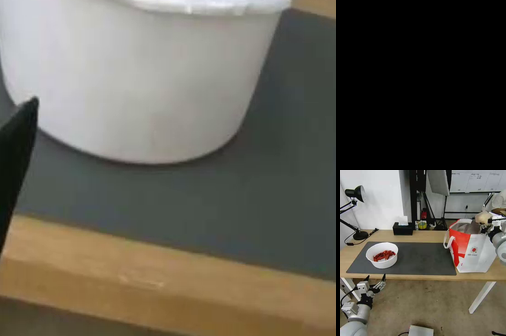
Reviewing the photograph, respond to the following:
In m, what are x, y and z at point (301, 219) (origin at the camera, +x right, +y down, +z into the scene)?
(0.086, 0.024, 0.282)

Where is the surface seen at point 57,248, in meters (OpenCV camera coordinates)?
(-0.057, 0.031, 0.231)

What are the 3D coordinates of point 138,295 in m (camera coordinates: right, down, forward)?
(-0.015, 0.048, 0.228)

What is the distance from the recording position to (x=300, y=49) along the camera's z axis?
48.2 centimetres

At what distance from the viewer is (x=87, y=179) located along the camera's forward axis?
27.2 centimetres

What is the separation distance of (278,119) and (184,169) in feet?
0.370

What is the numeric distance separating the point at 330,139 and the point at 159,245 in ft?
0.607

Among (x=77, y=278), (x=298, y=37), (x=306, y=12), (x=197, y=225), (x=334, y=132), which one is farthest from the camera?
(x=306, y=12)

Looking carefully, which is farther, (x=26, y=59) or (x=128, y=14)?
(x=26, y=59)

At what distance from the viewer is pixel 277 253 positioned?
25.7 cm

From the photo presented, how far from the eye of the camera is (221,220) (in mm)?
268

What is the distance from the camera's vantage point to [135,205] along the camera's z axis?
26.4 centimetres

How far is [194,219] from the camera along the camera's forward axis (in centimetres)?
26.4

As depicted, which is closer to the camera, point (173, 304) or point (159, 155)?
point (173, 304)

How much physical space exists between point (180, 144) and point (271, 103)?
13.0 centimetres

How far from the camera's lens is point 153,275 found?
23.1 centimetres

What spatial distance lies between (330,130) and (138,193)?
185 millimetres

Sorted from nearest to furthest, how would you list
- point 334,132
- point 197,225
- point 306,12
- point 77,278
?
point 77,278, point 197,225, point 334,132, point 306,12

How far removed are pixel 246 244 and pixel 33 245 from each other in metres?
0.118

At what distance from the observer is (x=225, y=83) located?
0.887 feet

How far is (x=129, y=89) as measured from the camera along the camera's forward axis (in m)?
0.253

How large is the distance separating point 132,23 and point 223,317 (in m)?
0.125
